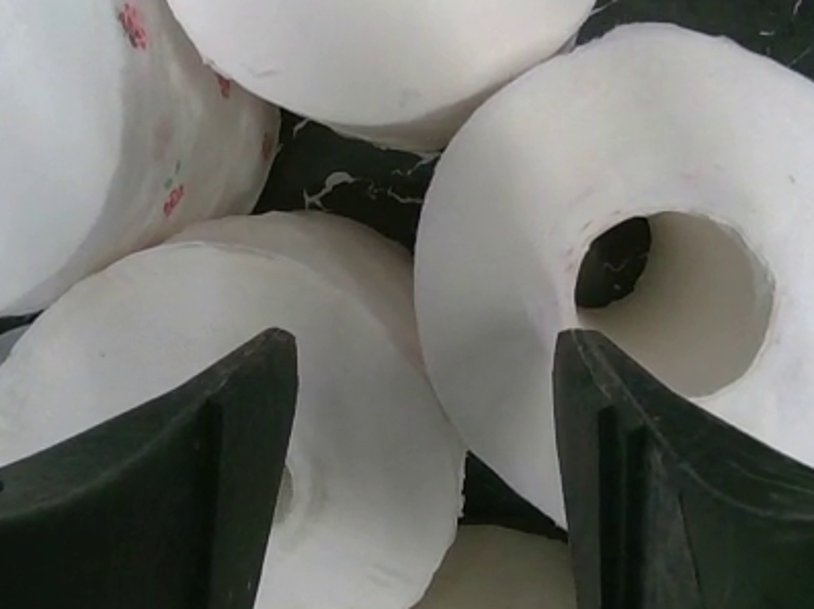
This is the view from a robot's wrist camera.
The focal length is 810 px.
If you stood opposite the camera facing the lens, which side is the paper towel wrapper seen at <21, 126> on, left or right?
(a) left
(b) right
(b) right
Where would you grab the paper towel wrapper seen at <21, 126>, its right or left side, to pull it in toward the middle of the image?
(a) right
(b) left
(a) right
